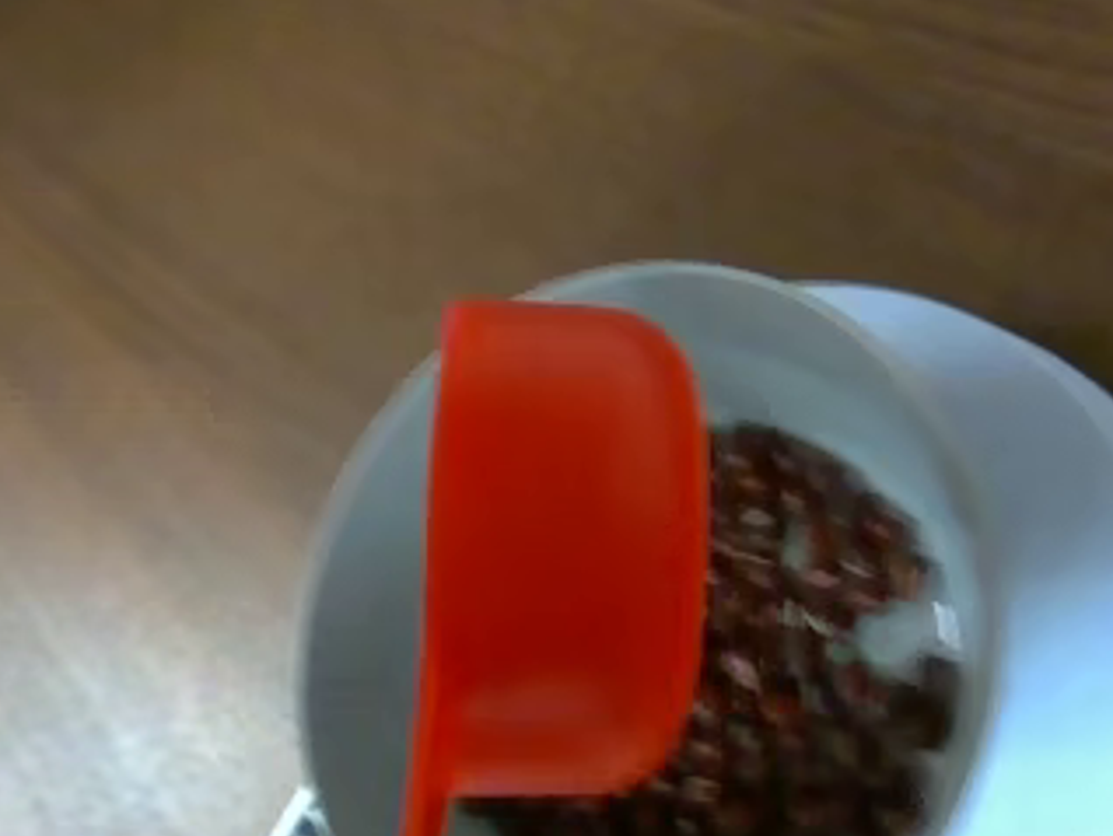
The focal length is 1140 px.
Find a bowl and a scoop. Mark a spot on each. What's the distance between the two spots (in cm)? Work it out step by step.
Bowl: pixel (796, 372), depth ~ 18.8 cm
Scoop: pixel (568, 431), depth ~ 9.9 cm
Offset in the image plane ~ 5.3 cm
Depth offset = 18.8 - 9.9 = 8.9 cm
Total distance = sqrt(offset in the image plane**2 + depth offset**2) = sqrt(5.3**2 + 8.9**2) = 10.4 cm
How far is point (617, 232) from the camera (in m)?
0.30
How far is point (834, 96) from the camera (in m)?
0.27
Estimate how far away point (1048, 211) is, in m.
0.23
